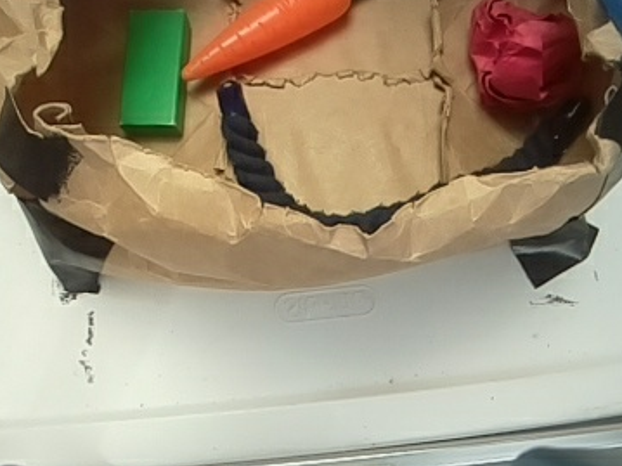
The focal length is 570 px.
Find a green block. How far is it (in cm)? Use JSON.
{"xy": [153, 103], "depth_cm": 28.1}
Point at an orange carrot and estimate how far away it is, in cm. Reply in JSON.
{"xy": [307, 2], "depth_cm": 27.3}
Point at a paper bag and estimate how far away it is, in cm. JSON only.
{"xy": [371, 120], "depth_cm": 28.8}
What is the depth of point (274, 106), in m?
0.291
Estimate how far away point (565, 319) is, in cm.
28.0
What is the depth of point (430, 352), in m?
0.281
